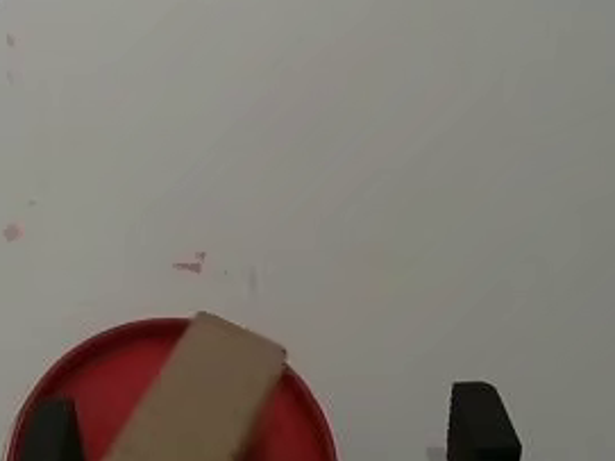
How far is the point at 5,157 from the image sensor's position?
227 mm

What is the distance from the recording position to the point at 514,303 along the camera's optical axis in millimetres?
238

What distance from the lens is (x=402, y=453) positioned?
0.205 m

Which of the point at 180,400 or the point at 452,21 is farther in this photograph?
the point at 452,21

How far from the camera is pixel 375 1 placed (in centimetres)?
29.8

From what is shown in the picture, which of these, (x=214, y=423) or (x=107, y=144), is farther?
(x=107, y=144)

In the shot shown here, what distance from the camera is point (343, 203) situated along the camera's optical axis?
245 millimetres

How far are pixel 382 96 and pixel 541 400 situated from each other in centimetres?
10.2

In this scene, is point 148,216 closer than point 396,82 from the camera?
Yes

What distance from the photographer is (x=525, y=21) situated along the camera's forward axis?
1.015 ft

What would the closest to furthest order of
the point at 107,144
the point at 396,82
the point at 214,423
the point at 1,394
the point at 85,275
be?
the point at 214,423
the point at 1,394
the point at 85,275
the point at 107,144
the point at 396,82

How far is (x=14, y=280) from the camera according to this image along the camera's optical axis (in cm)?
20.6

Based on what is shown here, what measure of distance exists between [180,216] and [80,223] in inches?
1.01

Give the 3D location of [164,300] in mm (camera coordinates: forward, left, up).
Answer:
(213, 34, -17)

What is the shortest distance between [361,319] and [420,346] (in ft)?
0.052

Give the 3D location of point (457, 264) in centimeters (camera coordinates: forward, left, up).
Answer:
(24.2, -3.9, -0.9)

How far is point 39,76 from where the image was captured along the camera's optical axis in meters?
0.245

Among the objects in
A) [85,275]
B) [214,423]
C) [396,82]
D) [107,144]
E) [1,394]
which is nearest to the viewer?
[214,423]

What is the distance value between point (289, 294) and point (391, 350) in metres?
0.028

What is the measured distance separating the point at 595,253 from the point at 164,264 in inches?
4.75

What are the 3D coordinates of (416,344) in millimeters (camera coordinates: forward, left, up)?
(223, -26, -28)

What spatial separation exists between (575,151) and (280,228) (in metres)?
0.102

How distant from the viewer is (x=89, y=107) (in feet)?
0.798
